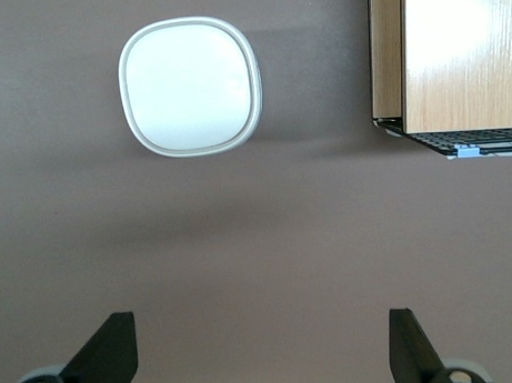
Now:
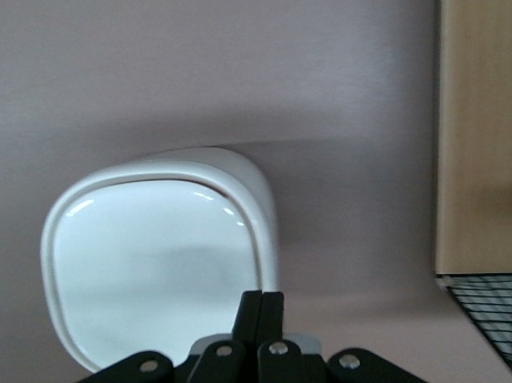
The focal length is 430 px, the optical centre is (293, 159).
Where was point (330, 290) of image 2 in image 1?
[301, 136]
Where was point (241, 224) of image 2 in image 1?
[240, 50]
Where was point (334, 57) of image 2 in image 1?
out of view
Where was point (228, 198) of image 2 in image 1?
[232, 37]
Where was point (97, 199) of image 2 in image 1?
[154, 35]
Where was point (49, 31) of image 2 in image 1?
out of view
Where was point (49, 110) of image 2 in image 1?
[101, 11]
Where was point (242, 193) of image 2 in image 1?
[240, 33]
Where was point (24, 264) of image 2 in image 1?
[85, 124]
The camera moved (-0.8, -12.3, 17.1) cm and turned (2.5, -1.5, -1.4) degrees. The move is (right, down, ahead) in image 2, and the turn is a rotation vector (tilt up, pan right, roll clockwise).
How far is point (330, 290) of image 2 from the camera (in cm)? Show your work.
Match in image 1: (301, 136)
Lens distortion: small
With the camera's turn undone = (301, 136) rotated by (-2.5, 1.5, 1.4) degrees = (313, 155)
Parallax in y = 155 − 290 = -135 px
Pixels from centre = 155 − 159 = -4 px
Depth = (focal length × move down − pixels from centre × move ahead) / parallax = (430 × (-12.3) − (-4) × 17.1) / (-135) = (-5289 − (-68.4)) / (-135) = -5220.6 / (-135) = 38.7 cm
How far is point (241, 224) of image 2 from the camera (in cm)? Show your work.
Match in image 1: (240, 50)
Lens distortion: small
With the camera's turn undone = (240, 50) rotated by (-2.5, 1.5, 1.4) degrees = (254, 69)
Parallax in y = 69 − 224 = -155 px
Pixels from centre = 69 − 159 = -90 px
Depth = (focal length × move down − pixels from centre × move ahead) / parallax = (430 × (-12.3) − (-90) × 17.1) / (-155) = (-5289 − (-1539)) / (-155) = -3750 / (-155) = 24.2 cm
